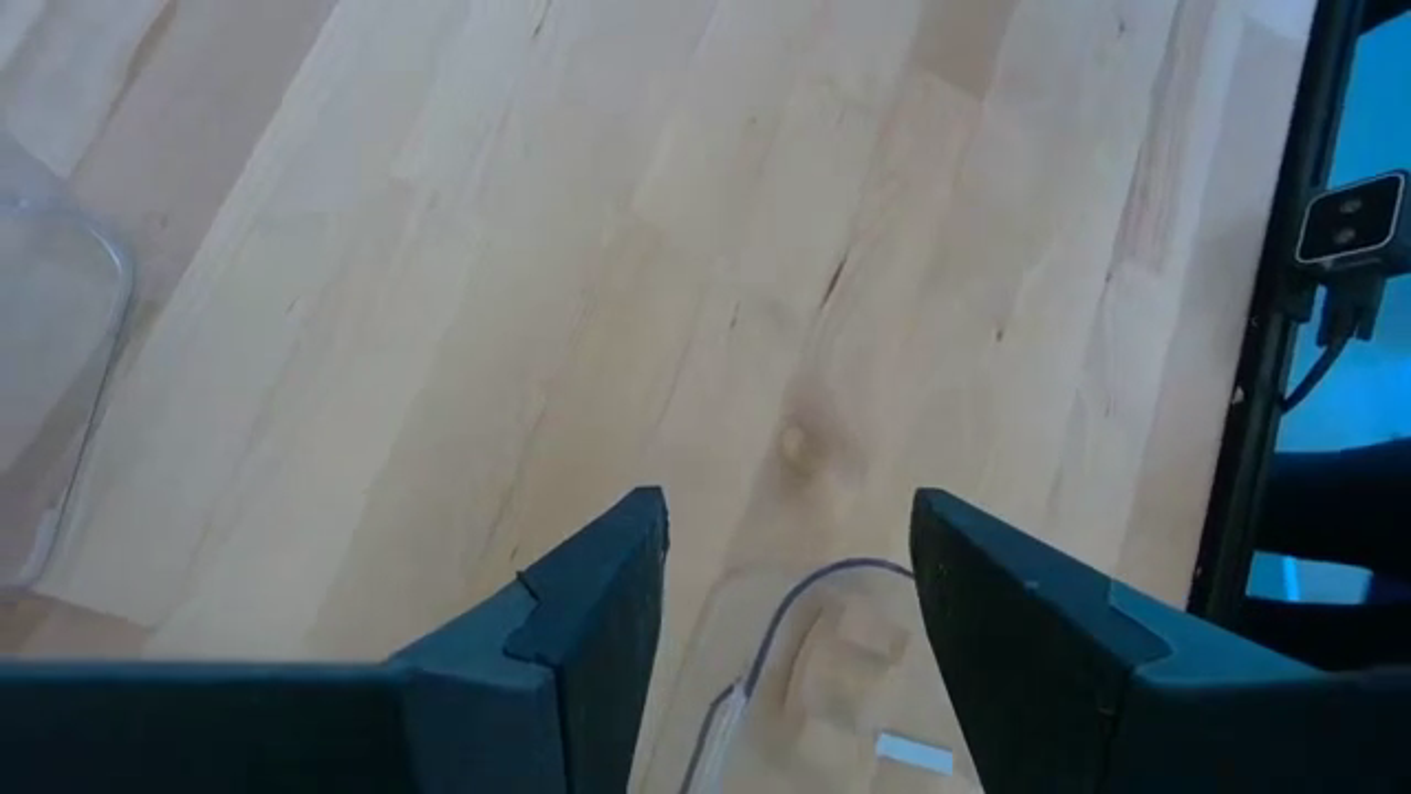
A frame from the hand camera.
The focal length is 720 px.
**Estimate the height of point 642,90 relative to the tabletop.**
about 0 mm

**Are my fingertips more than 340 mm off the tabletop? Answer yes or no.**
no

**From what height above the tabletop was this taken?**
about 293 mm

